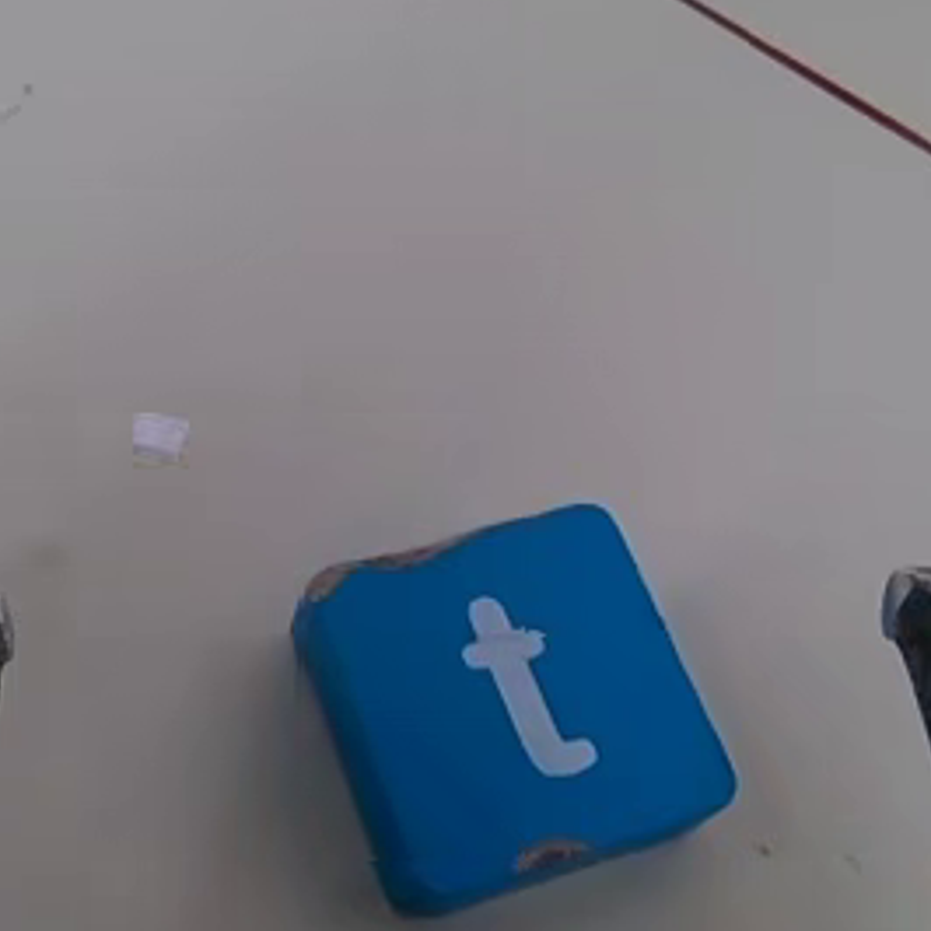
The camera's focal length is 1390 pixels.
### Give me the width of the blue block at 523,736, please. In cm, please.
I'd say 3.1 cm.

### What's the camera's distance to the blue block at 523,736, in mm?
The blue block at 523,736 sits about 115 mm away.

